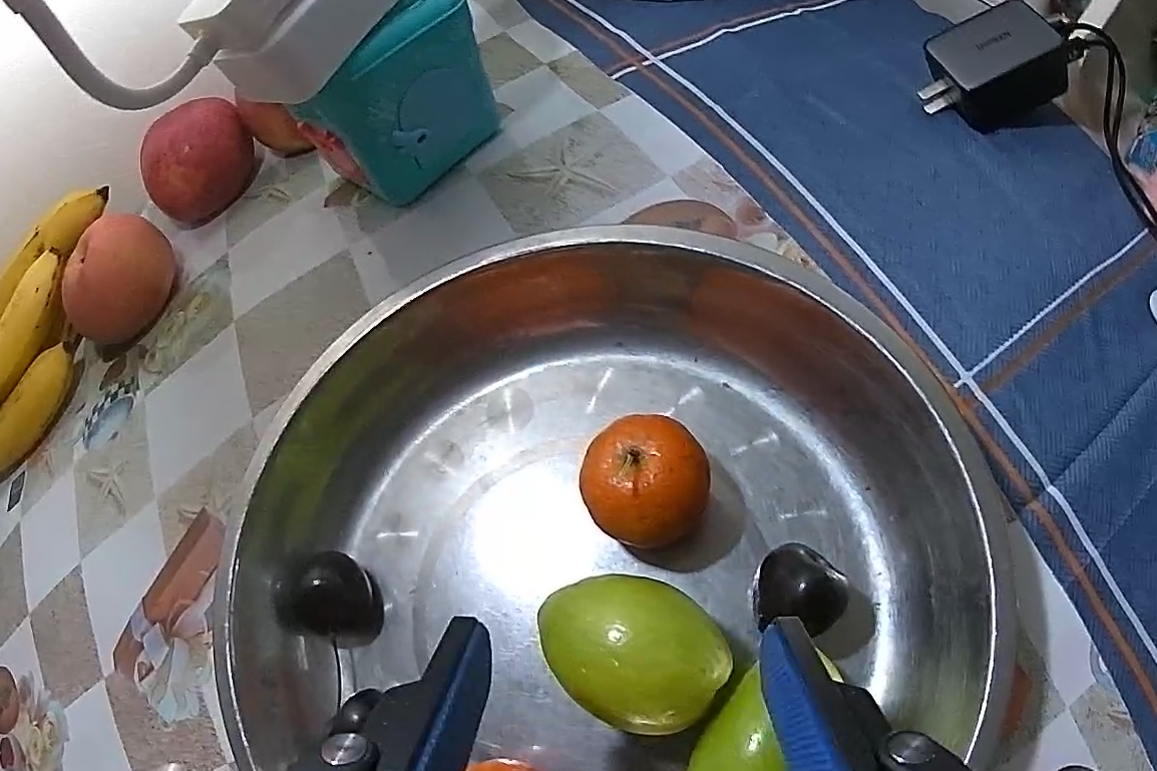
If you stood in front of the camera facing into its lens, which hand would be on the side of the blue cloth at (875, 116): left or right?
1. left
2. right
1
Of the left or right border of the picture, which does the blue cloth at (875, 116) sit away from?
1. left
2. right
1
